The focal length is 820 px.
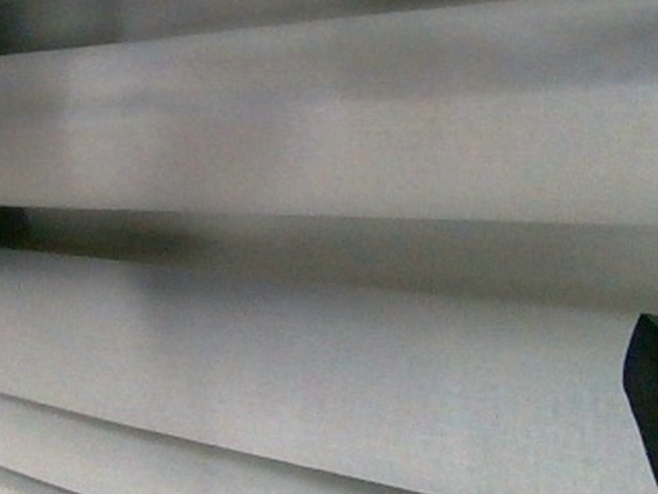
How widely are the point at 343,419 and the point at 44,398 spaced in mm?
159

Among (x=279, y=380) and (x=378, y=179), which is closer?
(x=378, y=179)

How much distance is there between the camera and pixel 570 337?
0.904ft

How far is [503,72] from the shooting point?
25.2cm

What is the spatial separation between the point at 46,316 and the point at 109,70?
11.8 centimetres

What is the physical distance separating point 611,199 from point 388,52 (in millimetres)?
84

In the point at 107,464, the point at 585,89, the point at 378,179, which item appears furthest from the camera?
the point at 107,464

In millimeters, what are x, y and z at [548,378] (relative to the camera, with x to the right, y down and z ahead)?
(66, 39, 268)

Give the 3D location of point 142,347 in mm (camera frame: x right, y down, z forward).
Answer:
(-77, 41, 335)

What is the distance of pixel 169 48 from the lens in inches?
13.02

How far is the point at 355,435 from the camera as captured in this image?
0.286 m

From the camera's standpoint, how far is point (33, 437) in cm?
37.9

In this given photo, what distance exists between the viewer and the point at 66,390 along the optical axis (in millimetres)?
360

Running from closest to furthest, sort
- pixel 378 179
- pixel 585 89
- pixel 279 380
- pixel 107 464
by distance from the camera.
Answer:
pixel 585 89
pixel 378 179
pixel 279 380
pixel 107 464

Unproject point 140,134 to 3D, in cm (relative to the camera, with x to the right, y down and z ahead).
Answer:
(-7.7, -4.6, 32.5)

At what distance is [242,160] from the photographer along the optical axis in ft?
0.997

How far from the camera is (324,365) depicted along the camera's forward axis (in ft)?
0.977

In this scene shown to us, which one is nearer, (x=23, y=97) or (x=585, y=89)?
(x=585, y=89)

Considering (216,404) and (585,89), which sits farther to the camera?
(216,404)

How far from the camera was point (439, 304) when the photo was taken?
0.297 meters

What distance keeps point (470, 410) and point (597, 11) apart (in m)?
0.128

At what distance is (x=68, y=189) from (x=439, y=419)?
0.194m

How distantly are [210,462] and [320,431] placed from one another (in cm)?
5.8
